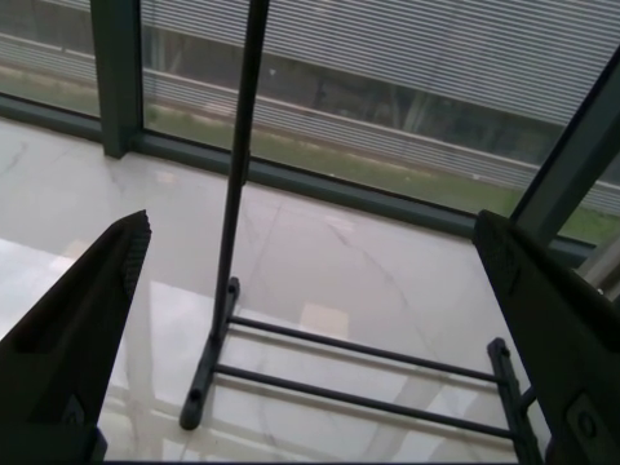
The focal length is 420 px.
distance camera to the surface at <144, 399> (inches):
32
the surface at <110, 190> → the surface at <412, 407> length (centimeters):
106
